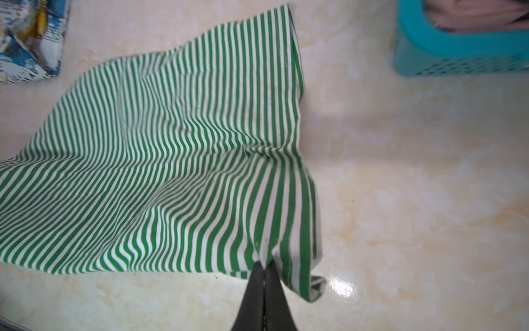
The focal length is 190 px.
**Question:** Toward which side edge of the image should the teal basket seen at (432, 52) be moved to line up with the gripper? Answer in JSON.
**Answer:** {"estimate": "left"}

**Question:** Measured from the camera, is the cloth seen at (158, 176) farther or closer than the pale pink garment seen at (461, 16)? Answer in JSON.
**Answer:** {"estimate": "farther"}

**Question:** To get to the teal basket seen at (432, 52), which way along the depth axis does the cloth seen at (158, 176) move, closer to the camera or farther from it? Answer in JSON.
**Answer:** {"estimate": "closer"}

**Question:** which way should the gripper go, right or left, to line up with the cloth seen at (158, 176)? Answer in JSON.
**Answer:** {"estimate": "left"}

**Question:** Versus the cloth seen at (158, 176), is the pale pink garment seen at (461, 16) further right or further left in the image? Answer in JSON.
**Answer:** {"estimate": "right"}

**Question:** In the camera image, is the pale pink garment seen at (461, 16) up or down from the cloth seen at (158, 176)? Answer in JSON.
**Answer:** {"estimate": "up"}

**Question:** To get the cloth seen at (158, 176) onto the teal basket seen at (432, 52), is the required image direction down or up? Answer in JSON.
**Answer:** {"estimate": "up"}

